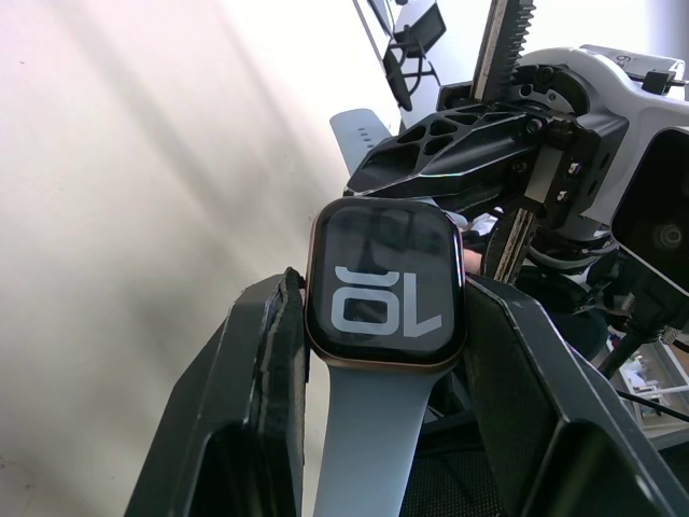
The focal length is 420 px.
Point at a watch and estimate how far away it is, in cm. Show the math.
Position in the image: (383, 309)
Opposite edges: (320, 357), (458, 357)
Span in pixels = 458 - 320 = 138 px
Physical span ≈ 2.8 cm
Distance from the camera = focal length × physical span / span in pixels = 420 × 2.8 / 138 = 8.5 cm
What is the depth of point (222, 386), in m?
0.060
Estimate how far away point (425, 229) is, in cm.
9.8
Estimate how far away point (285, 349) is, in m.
0.071
